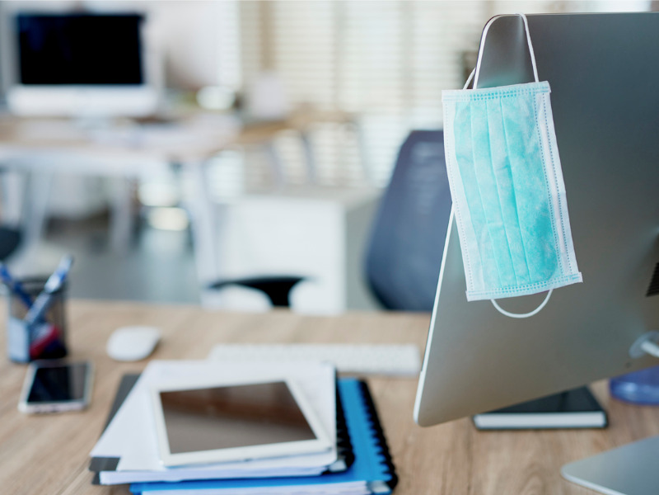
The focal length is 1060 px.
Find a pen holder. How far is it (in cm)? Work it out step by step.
Pixel: (39, 332)
Edge pixels: (34, 360), (38, 278)
Apparent span = √((38 - 34)² + (360 - 278)²) = 82 px
True span ≈ 10.6 cm
Distance from the camera = focal length × true span / apparent span = 1060 × 10.6 / 82 = 137.0 cm
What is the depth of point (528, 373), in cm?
106.8
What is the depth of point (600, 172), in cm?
100.7
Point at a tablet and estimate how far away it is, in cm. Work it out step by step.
Pixel: (235, 423)
Edge pixels: (156, 423), (320, 423)
Apparent span = 320 - 156 = 164 px
True span ≈ 17.1 cm
Distance from the camera = focal length × true span / apparent span = 1060 × 17.1 / 164 = 110.5 cm
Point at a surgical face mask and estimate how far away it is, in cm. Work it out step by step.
Pixel: (508, 190)
Edge pixels: (523, 17), (528, 314)
Apparent span = √((528 - 523)² + (314 - 17)²) = 297 px
True span ≈ 26.8 cm
Distance from the camera = focal length × true span / apparent span = 1060 × 26.8 / 297 = 95.6 cm
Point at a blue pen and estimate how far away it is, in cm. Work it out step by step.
Pixel: (49, 291)
Edge pixels: (27, 325), (71, 256)
Apparent span = √((71 - 27)² + (325 - 256)²) = 82 px
True span ≈ 10.5 cm
Distance from the camera = focal length × true span / apparent span = 1060 × 10.5 / 82 = 135.7 cm
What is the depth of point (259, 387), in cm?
117.6
